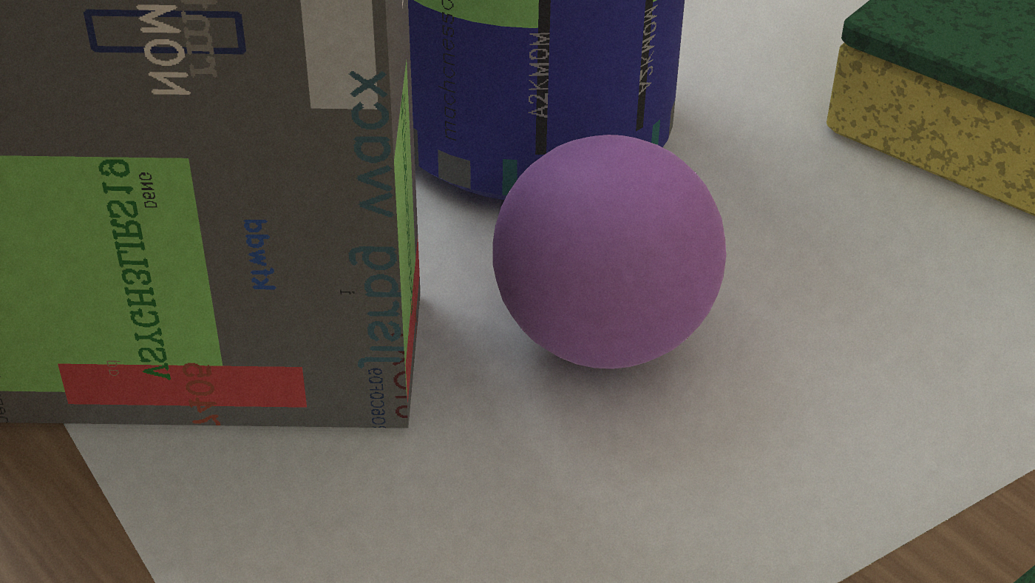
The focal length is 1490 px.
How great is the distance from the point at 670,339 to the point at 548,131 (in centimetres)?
6.3

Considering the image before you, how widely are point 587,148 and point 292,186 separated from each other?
0.06m

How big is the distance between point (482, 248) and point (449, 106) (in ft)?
0.10

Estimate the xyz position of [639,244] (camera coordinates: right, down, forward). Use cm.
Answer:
(2.2, -0.8, 26.8)

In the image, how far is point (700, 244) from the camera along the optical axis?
0.27 m

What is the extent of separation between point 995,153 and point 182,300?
0.602ft

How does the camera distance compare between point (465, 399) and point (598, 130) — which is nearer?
point (465, 399)

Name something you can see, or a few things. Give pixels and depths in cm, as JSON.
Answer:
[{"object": "ball", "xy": [609, 251], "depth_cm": 26.7}]

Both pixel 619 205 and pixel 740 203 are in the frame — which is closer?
pixel 619 205

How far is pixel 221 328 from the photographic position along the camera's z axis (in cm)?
26.7

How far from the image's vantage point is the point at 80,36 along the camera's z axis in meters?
0.23

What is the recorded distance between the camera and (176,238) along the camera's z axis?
0.833 ft

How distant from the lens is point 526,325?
283 millimetres

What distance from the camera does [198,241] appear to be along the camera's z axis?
0.25m

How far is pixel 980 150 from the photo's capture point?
335 mm

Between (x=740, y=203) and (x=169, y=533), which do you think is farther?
(x=740, y=203)

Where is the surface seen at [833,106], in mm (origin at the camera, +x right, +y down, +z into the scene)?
(76, -44, 356)

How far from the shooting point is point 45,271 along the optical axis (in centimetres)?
25.9
